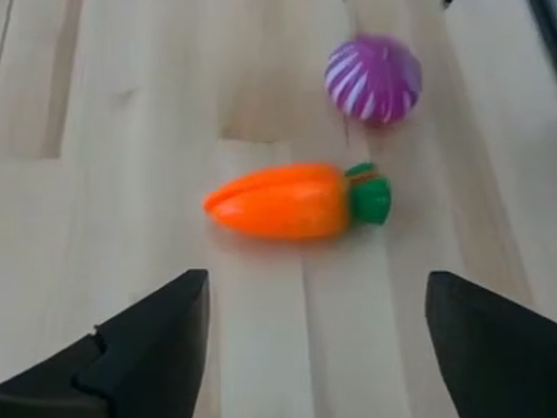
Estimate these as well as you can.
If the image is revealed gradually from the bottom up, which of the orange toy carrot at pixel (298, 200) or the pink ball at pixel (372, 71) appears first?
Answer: the orange toy carrot
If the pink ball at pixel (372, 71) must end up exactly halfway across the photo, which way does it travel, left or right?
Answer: left
